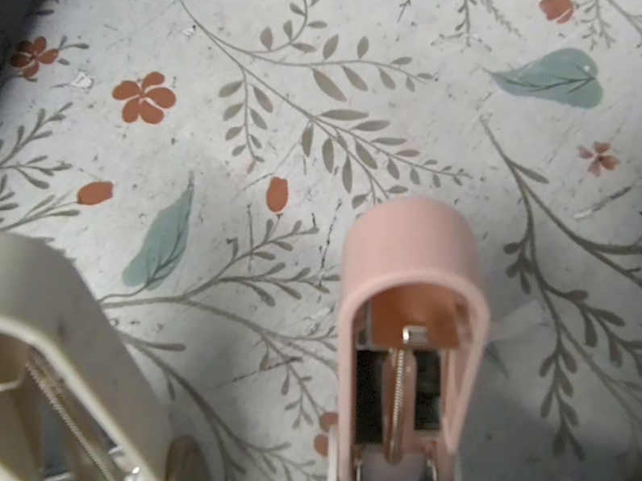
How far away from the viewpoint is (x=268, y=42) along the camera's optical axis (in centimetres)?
16.5

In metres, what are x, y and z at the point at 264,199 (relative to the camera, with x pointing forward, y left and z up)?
(0.152, 0.015, 0.011)

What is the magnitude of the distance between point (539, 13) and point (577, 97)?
30 millimetres

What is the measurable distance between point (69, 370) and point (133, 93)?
3.94 inches

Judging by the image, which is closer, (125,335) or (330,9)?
(125,335)

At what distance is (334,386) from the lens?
0.14 m

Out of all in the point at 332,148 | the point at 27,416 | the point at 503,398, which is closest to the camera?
the point at 27,416

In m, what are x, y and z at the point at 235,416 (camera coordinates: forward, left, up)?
(0.138, 0.020, -0.040)

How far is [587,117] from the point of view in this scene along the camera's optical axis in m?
0.15

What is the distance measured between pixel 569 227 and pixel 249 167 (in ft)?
0.30

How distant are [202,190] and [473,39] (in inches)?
3.61

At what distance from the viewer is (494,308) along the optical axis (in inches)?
5.52

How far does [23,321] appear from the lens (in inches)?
3.01

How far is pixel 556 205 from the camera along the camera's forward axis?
0.480 feet

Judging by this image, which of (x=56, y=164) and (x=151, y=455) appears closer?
(x=151, y=455)

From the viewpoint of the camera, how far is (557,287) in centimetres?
14.1

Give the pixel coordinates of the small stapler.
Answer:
[412, 265]

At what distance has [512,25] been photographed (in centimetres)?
16.2
